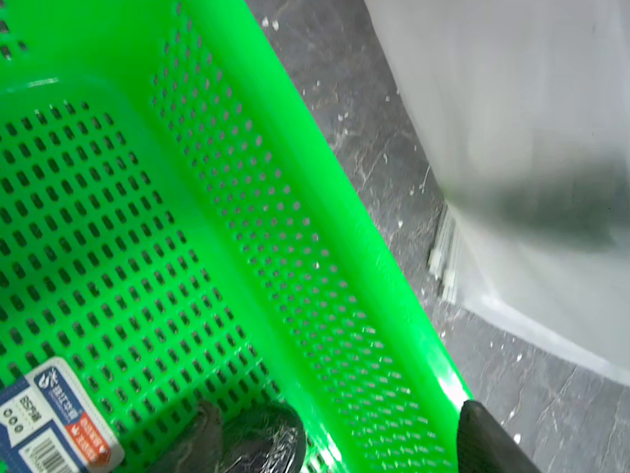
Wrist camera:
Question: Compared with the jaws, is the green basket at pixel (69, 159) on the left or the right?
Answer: I'm going with left.

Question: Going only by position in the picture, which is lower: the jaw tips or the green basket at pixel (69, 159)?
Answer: The jaw tips are lower in the picture.

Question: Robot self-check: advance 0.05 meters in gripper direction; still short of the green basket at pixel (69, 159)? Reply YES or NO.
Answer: YES

